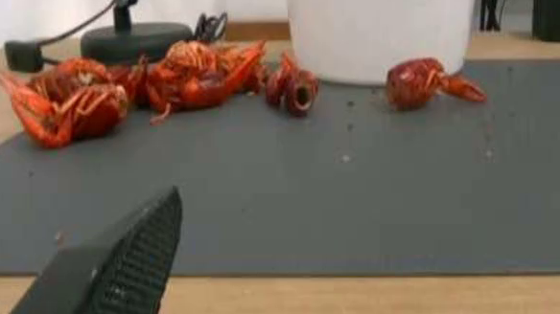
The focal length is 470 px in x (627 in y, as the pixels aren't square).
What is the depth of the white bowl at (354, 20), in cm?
46.7
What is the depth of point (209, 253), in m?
0.21
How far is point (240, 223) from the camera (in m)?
0.23
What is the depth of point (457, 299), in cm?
17.8
